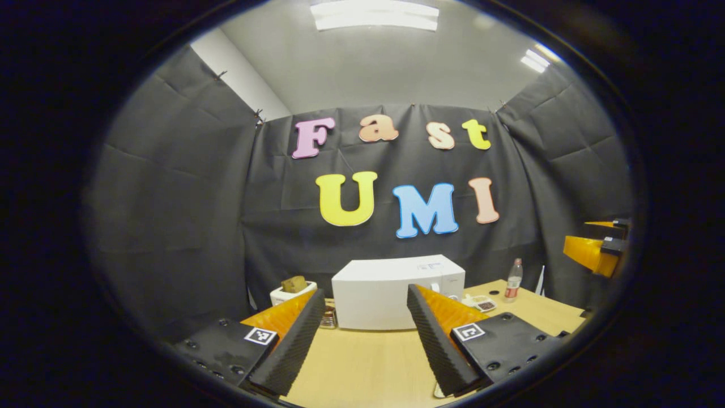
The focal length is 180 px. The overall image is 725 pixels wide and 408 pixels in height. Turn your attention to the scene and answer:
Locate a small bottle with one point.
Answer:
[512,280]

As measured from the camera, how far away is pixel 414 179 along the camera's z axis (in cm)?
103.2

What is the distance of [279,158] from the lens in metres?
1.118

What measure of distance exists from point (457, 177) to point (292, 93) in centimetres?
282.4

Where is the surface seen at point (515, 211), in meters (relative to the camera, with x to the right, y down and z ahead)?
(1.028, 0.030, 0.896)

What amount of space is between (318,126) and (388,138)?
1.774ft

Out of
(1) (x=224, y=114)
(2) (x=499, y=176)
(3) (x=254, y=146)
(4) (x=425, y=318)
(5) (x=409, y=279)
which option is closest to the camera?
(4) (x=425, y=318)

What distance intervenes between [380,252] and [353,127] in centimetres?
96.3

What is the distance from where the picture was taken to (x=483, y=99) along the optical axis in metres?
1.817

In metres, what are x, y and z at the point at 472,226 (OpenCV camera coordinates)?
(0.663, 0.132, 0.944)

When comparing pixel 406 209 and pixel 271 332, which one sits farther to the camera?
pixel 406 209

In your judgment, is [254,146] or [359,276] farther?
[254,146]

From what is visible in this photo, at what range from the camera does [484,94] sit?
5.632 ft

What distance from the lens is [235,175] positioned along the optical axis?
93.5cm

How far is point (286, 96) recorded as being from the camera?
2278 mm

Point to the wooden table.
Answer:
(368, 362)

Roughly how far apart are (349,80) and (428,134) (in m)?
1.925

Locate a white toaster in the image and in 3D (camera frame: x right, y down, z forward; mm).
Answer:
[291,292], at (-290, 395, 627)

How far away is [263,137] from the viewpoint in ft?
3.801

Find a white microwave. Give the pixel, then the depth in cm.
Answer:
(391, 292), 52.3 cm

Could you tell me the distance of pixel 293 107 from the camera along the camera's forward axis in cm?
255.4
